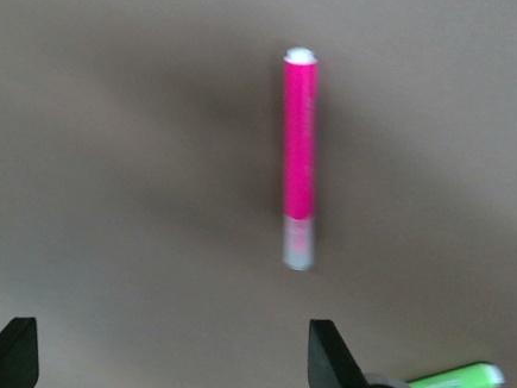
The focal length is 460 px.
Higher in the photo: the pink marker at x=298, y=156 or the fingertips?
The pink marker at x=298, y=156 is higher in the photo.
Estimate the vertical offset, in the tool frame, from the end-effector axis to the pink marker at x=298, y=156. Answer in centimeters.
Move the gripper 5.3cm up.
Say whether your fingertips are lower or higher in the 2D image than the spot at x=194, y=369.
The fingertips are higher in the 2D image.
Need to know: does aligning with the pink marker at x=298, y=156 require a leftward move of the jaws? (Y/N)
N
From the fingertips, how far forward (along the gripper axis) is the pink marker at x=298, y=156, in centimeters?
9.7cm from the fingertips.
